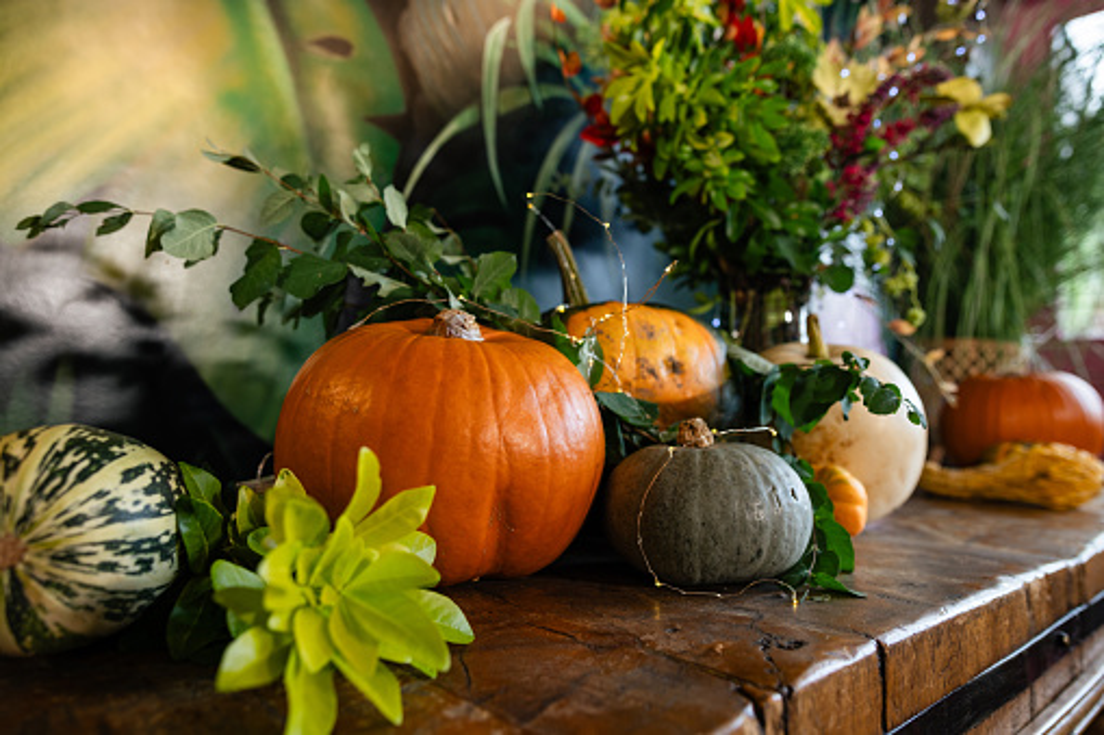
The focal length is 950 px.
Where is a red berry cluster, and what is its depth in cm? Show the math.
Position in the image: (890, 133)
Edge pixels: (829, 215), (931, 68)
Size in the image = √((931 - 829)² + (215 - 68)²) = 179 px
Real size ≈ 20.9 cm
Distance from the camera = focal length × real size / size in the image = 950 × 20.9 / 179 = 110.9 cm
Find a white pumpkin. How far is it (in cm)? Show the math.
Position in the image: (862, 428)
Edge pixels: (810, 317), (905, 499)
Size in the image = √((905 - 810)² + (499 - 317)²) = 205 px
Real size ≈ 21.8 cm
Distance from the camera = focal length × real size / size in the image = 950 × 21.8 / 205 = 101.0 cm
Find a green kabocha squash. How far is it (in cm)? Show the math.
Position in the image: (708, 510)
Edge pixels: (608, 501), (812, 521)
Size in the image = √((812 - 608)² + (521 - 501)²) = 205 px
Real size ≈ 14.8 cm
Distance from the camera = focal length × real size / size in the image = 950 × 14.8 / 205 = 68.6 cm
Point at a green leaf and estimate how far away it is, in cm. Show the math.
Position in the image: (400, 629)
Edge pixels: (348, 592), (447, 664)
Size in the image = √((447 - 348)² + (664 - 592)²) = 122 px
Real size ≈ 6.6 cm
Distance from the camera = focal length × real size / size in the image = 950 × 6.6 / 122 = 51.4 cm
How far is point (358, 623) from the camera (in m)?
0.507
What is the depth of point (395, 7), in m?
0.978
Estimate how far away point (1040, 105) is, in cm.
155.8
